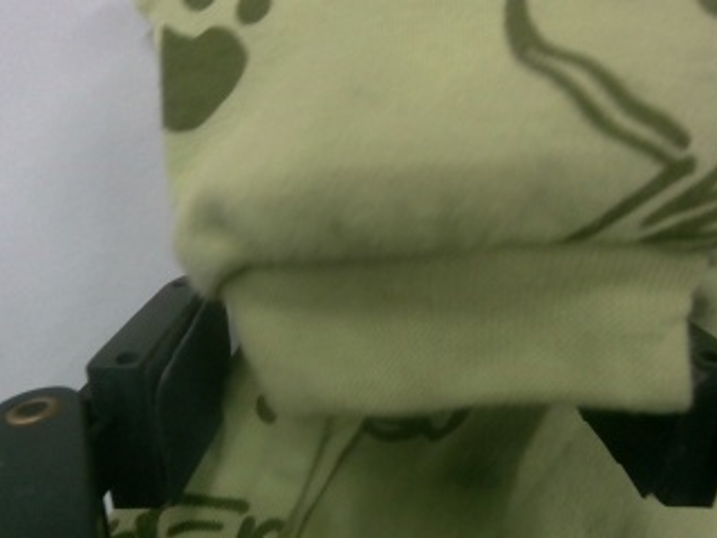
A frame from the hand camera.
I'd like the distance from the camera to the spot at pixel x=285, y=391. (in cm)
8

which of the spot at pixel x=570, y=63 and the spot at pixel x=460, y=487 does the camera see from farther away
spot at pixel x=460, y=487

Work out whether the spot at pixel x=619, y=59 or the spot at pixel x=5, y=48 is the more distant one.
spot at pixel x=5, y=48

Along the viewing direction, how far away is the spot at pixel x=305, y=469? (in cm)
9

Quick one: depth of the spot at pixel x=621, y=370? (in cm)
7

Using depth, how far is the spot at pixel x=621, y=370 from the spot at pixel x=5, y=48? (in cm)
18

